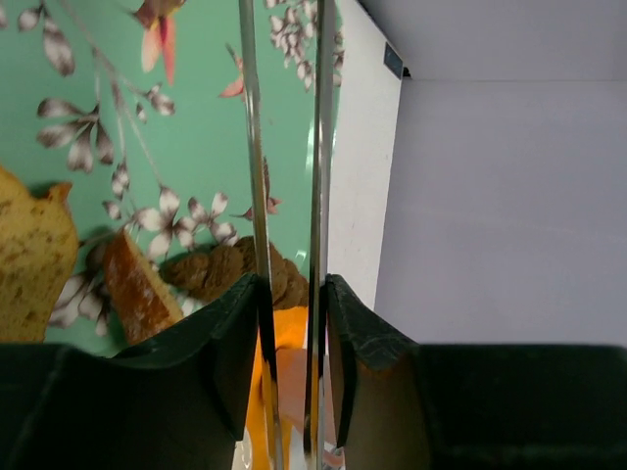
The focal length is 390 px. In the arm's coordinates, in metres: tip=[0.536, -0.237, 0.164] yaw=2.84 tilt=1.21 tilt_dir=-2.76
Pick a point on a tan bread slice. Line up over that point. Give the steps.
Tan bread slice: pixel (147, 307)
Where the gripper would land: (75, 242)
Offset right in the picture: about 0.011 m
Offset up in the picture: about -0.034 m
Picture right, in the arm's axes = (cos(yaw), sin(yaw)) = (cos(2.84), sin(2.84)) = (-0.955, 0.297)
Picture up, in the arm's axes = (-sin(yaw), cos(yaw)) = (-0.297, -0.955)
Move = offset right * picture right + offset up * picture up = 0.011 * (-0.955, 0.297) + (-0.034) * (-0.297, -0.955) = (0.000, 0.036) m
Goal = tip + move = (0.536, -0.237) + (0.000, 0.036) = (0.536, -0.201) m
Length of the move = sqrt(0.000^2 + 0.036^2) = 0.036 m
Lined up already (within 0.02 m)? 0.036 >= 0.02, so no
